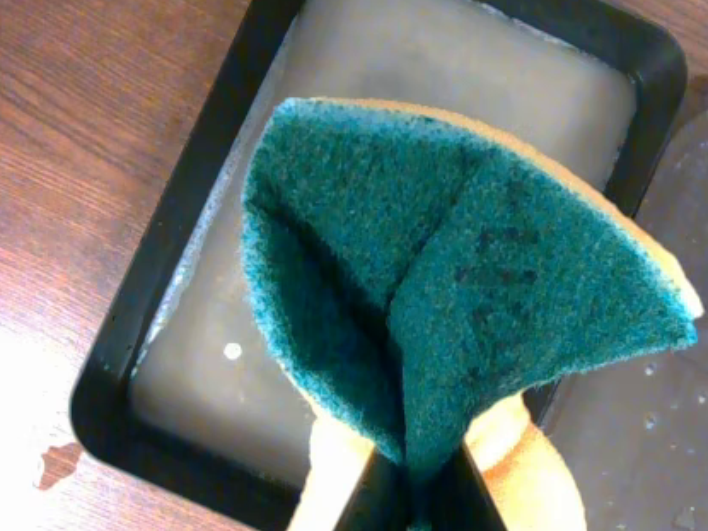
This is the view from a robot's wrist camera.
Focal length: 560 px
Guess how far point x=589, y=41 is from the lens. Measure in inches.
Roughly 10.1 inches from the viewpoint.

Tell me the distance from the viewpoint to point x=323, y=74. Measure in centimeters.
It's roughly 28.2 centimeters from the lens.

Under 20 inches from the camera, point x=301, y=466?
yes

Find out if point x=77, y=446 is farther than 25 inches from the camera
no

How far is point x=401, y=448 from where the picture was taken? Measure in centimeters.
8.5 centimeters or so.

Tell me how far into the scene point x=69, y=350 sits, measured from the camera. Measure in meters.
Around 0.294 meters.

